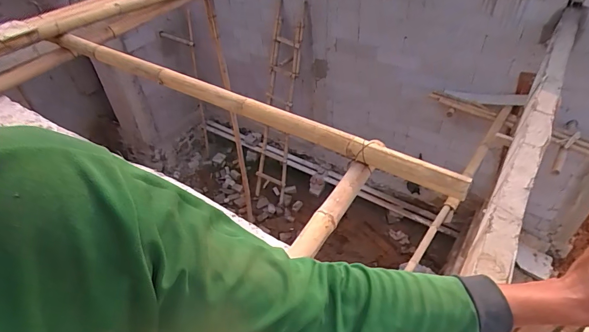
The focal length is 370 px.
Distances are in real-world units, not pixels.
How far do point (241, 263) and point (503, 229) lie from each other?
64.05 inches

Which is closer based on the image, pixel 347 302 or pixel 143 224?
pixel 143 224

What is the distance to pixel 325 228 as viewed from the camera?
1.045 metres

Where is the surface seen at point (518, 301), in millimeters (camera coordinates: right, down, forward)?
(236, 143, 390)

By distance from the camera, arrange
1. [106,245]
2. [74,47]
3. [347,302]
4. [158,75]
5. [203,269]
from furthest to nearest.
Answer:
[74,47] → [158,75] → [347,302] → [203,269] → [106,245]

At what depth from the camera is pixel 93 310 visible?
0.739 feet

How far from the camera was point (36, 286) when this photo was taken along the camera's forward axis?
20.0 cm

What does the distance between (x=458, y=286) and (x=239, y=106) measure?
3.604 ft

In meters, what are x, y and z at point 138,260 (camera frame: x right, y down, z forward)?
(-0.099, 0.060, 0.236)

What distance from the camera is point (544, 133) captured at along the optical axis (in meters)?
2.048

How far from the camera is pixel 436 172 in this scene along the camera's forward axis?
1.024m

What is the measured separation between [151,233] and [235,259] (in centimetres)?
8.8

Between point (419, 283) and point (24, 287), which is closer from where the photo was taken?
point (24, 287)

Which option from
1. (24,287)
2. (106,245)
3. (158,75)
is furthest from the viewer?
(158,75)

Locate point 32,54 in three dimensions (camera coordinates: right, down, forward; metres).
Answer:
(-1.477, -0.628, 2.090)

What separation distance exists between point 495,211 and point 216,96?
1342mm

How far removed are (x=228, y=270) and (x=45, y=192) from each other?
14.5 cm

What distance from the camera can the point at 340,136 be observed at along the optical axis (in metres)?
1.186

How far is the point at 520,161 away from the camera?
1912mm

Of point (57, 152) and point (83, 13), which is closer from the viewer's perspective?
point (57, 152)

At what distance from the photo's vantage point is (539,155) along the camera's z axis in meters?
1.908

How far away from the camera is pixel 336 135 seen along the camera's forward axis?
1.190m

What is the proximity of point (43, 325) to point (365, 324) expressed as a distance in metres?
0.283
